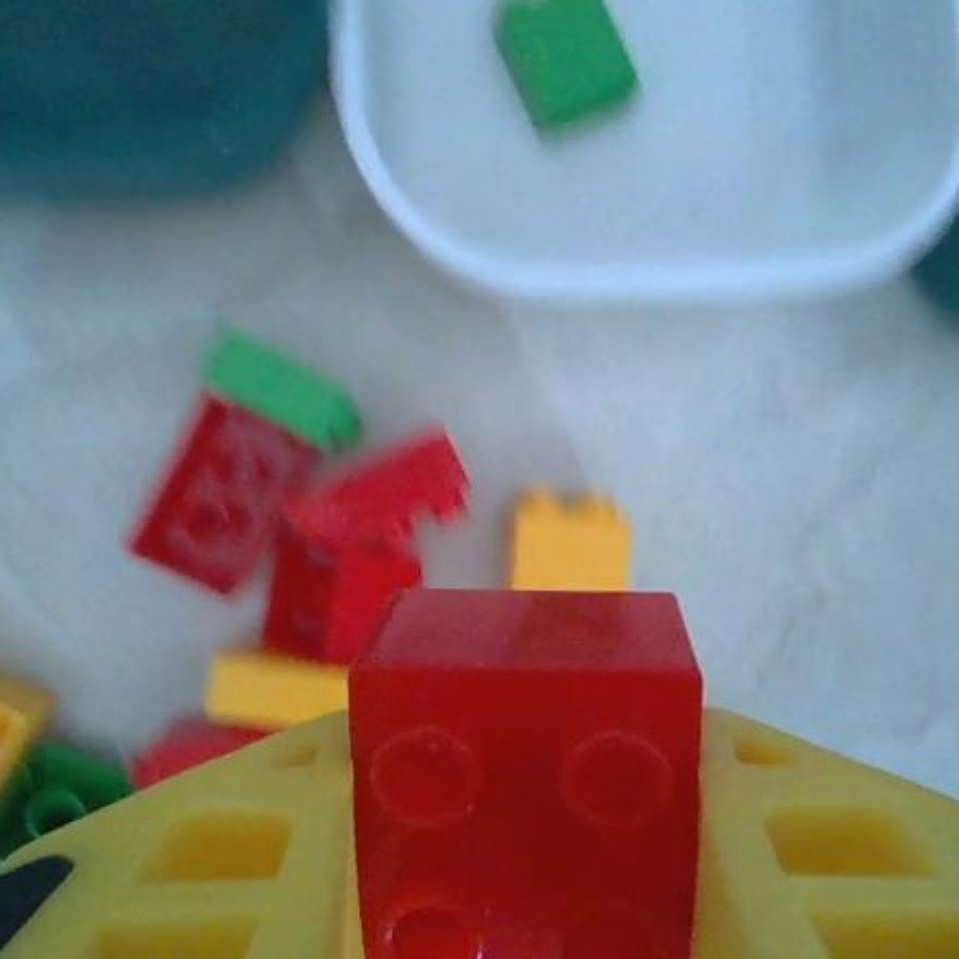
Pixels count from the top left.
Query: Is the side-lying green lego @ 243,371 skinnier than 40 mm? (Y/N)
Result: Y.
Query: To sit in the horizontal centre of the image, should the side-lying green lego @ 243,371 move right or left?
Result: right
